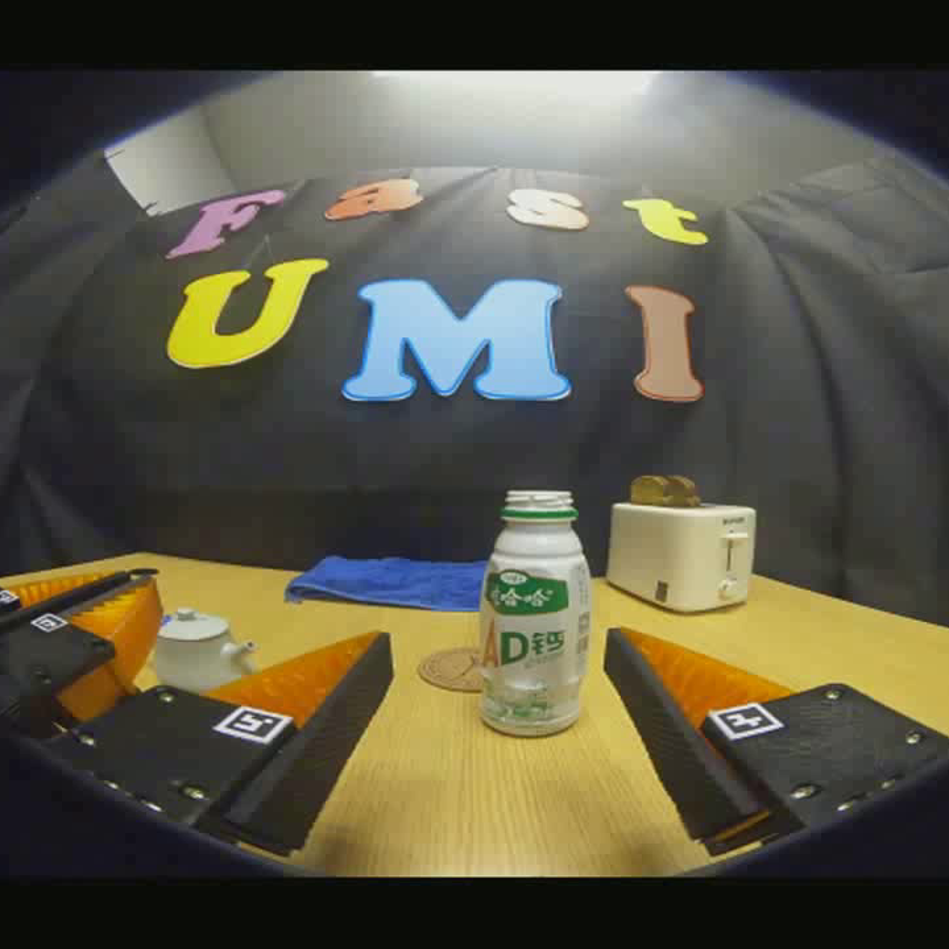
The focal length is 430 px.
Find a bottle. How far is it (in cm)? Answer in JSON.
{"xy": [531, 617], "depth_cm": 22.0}
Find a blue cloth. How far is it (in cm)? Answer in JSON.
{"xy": [392, 581], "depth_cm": 57.1}
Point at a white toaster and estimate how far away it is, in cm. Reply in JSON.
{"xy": [679, 562], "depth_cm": 46.8}
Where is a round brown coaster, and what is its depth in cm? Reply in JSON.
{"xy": [450, 670], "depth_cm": 33.5}
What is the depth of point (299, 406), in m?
0.671
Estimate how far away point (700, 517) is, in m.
0.454
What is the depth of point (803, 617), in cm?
41.3
